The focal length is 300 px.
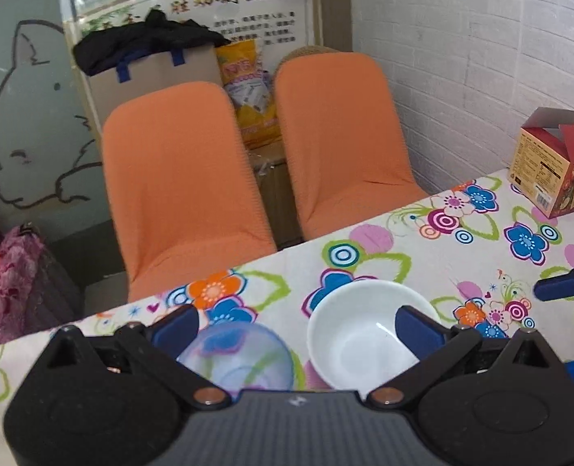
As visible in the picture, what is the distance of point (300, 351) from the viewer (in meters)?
0.271

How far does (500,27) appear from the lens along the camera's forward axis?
17.81 inches

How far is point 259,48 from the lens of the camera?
0.985 meters

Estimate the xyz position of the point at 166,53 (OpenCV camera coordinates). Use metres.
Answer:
(-0.368, -0.537, 0.739)

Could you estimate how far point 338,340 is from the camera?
267 millimetres

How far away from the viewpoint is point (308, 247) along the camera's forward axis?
1.228 ft

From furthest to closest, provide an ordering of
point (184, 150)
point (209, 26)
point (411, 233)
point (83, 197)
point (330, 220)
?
point (83, 197) → point (209, 26) → point (330, 220) → point (184, 150) → point (411, 233)

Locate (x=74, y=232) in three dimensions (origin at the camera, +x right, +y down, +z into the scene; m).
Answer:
(-0.992, -0.003, 1.158)

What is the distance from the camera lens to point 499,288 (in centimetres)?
28.6

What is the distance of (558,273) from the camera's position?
0.277 metres

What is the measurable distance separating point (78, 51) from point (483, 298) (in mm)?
1140

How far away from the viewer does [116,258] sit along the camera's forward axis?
4.323 feet

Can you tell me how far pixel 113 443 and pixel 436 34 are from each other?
38.79 inches

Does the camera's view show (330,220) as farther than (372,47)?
No

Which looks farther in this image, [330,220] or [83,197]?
[83,197]

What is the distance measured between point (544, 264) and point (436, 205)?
18.6cm

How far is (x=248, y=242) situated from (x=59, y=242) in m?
1.068

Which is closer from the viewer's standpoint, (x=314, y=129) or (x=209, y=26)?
(x=314, y=129)

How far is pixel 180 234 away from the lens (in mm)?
728

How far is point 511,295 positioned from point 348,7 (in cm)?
119.7

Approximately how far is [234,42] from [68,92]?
0.668 meters

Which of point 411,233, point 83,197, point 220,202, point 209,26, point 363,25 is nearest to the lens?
point 411,233

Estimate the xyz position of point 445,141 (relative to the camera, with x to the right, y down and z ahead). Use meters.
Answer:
(0.490, -0.287, 0.817)
